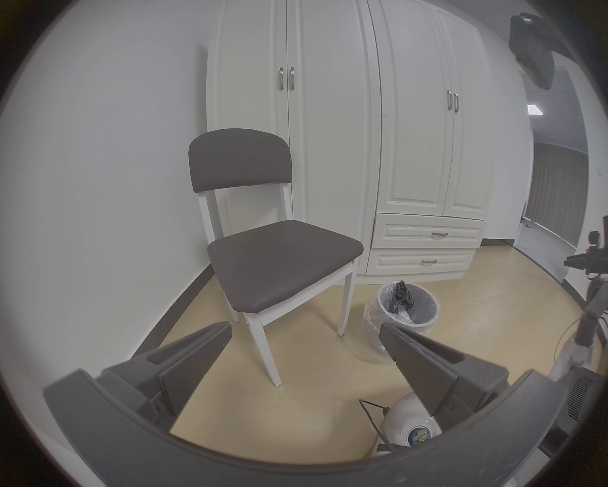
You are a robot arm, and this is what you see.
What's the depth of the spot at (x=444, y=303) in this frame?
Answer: Roughly 72.5 cm.
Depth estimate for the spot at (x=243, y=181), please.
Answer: Maybe 53.5 cm.
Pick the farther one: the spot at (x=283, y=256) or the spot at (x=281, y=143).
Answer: Probably the spot at (x=281, y=143).
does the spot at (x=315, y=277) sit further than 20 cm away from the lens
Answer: yep
